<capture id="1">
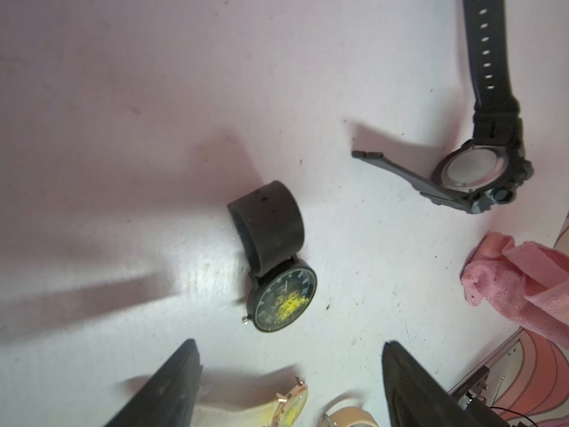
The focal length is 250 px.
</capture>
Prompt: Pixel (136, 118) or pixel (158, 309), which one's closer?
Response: pixel (136, 118)

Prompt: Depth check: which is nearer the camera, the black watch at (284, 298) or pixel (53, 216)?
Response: pixel (53, 216)

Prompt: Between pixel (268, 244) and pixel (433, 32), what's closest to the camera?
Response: pixel (268, 244)

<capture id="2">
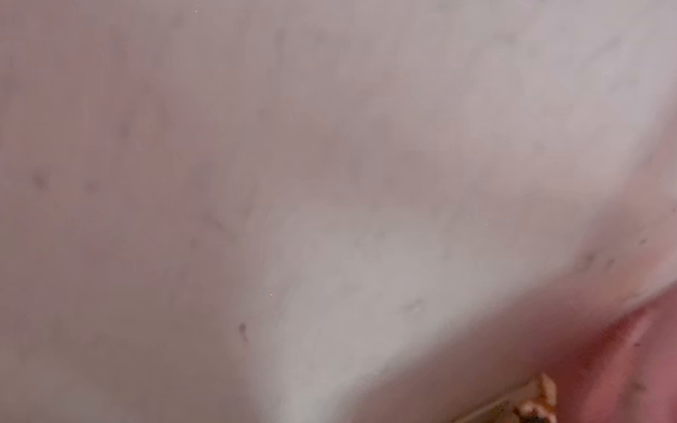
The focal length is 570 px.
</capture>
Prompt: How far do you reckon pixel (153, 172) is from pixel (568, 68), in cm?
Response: 4.4

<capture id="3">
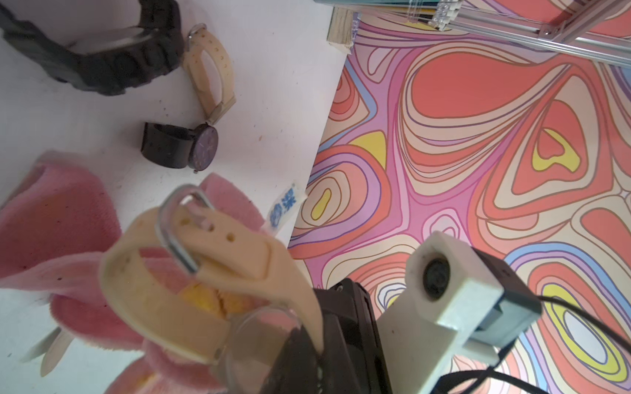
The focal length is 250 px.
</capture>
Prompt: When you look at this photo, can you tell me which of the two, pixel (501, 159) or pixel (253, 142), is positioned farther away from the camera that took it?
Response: pixel (501, 159)

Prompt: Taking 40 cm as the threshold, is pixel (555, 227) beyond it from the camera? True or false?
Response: True.

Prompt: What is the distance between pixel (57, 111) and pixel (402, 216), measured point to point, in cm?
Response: 64.5

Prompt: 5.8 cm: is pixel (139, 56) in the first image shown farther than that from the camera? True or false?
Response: True.

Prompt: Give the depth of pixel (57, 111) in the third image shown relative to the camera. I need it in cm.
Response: 12.8

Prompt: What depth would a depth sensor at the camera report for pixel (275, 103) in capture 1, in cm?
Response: 10.8

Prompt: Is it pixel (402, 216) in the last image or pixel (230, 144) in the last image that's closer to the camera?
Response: pixel (230, 144) in the last image

